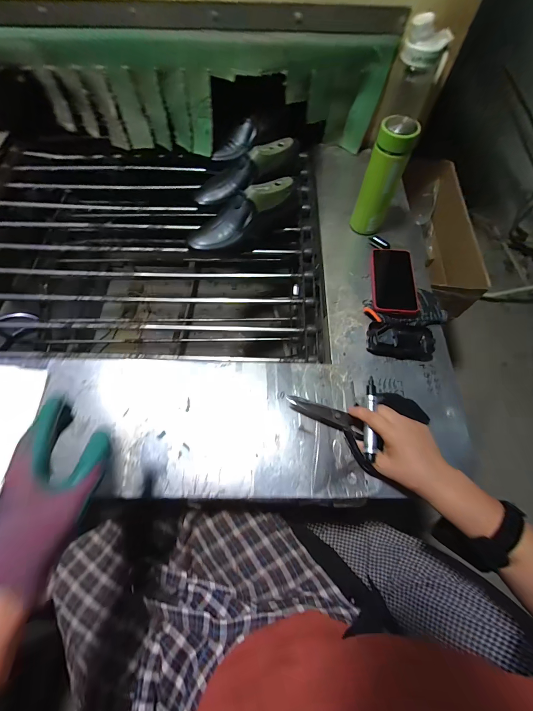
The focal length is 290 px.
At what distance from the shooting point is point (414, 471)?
0.392 m

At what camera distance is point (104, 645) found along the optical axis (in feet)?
1.427

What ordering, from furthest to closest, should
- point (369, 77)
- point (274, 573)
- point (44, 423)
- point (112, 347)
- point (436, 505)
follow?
point (112, 347)
point (369, 77)
point (274, 573)
point (436, 505)
point (44, 423)

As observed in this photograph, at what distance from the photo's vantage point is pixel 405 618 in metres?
0.483

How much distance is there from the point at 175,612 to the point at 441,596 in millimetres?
421

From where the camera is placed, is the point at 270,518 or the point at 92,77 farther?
the point at 92,77

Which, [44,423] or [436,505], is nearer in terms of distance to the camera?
[44,423]

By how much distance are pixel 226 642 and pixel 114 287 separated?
1.301 m

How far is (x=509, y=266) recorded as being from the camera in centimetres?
137.3

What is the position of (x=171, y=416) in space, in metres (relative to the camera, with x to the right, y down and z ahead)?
(-0.147, 0.095, 0.457)

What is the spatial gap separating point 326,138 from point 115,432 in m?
0.802

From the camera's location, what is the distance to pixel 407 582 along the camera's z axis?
517mm

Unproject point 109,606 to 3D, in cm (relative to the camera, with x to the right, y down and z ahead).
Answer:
(-24.8, 39.6, 46.6)

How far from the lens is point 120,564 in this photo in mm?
506

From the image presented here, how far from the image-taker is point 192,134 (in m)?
0.702

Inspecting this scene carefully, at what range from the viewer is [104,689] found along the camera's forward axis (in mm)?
408

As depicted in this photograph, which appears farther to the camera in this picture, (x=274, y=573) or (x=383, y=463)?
(x=274, y=573)

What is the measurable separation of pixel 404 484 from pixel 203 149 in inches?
32.01

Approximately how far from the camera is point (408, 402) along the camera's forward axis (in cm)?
46.0

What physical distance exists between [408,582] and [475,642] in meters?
0.111

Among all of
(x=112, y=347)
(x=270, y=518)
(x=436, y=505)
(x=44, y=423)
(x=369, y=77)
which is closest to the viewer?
(x=44, y=423)

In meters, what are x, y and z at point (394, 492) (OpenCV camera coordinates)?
(0.187, 0.200, 0.432)

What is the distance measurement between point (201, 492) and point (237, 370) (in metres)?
0.190
